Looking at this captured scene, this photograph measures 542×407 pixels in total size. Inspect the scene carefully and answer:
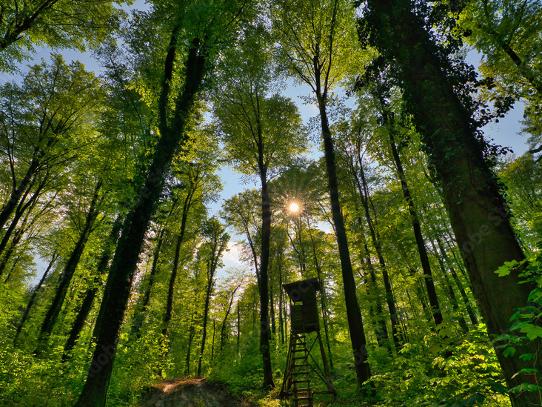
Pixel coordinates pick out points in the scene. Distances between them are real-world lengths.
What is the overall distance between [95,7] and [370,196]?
13370 millimetres

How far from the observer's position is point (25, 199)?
1331 centimetres

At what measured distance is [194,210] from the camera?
61.0 ft

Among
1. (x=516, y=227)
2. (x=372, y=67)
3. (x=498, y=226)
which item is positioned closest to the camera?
(x=498, y=226)

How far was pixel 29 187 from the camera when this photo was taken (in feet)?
40.9

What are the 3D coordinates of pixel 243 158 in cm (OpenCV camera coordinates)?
(-129, -235, 1486)

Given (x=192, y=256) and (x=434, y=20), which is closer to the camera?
(x=434, y=20)

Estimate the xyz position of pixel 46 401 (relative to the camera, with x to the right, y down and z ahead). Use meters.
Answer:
(-5.32, 4.84, 7.08)

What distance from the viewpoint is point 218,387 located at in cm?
1367

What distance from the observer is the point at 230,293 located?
81.2 ft

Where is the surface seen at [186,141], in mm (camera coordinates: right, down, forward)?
(-2989, -2257, 10676)

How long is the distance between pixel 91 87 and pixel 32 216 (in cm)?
897

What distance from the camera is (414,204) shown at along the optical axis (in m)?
9.43

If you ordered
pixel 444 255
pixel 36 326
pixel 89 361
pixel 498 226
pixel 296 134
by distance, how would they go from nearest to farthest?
1. pixel 498 226
2. pixel 89 361
3. pixel 444 255
4. pixel 296 134
5. pixel 36 326

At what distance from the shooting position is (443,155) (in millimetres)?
3425

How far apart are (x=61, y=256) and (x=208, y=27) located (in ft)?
62.0

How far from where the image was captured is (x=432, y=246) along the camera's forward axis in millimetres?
13026

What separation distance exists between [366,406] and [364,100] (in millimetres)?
11792

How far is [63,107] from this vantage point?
500 inches

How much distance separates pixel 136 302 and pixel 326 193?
12492 millimetres

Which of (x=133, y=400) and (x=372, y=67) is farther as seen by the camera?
(x=133, y=400)

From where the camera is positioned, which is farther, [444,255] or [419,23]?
[444,255]

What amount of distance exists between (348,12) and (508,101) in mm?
8204
